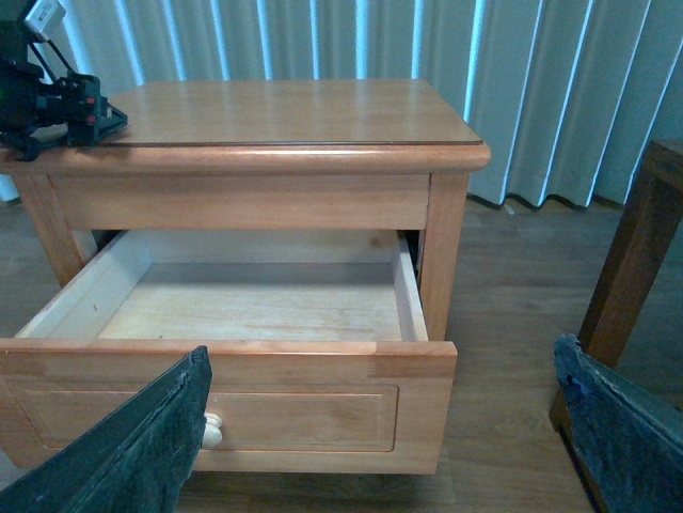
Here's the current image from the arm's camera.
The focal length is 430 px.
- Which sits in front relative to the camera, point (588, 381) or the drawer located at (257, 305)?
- From the camera's viewpoint, the closer of point (588, 381) and the drawer located at (257, 305) is point (588, 381).
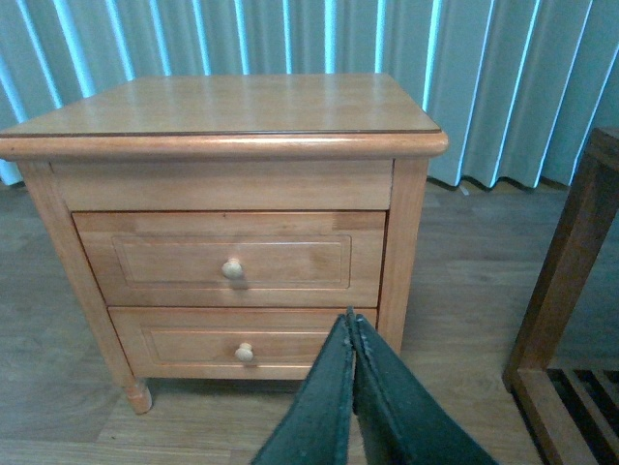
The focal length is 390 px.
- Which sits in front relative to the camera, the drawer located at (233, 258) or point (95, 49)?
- From the camera's viewpoint, the closer of the drawer located at (233, 258) and point (95, 49) is the drawer located at (233, 258).
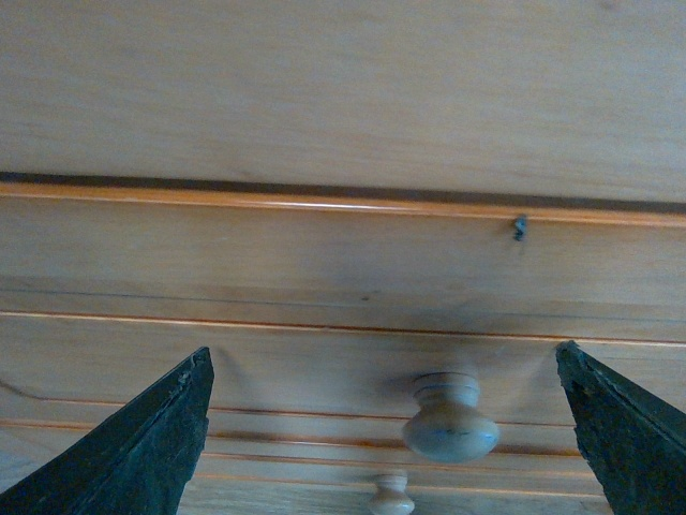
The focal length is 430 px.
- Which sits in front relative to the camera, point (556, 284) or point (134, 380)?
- From the camera's viewpoint, the closer of point (556, 284) and point (134, 380) is point (556, 284).
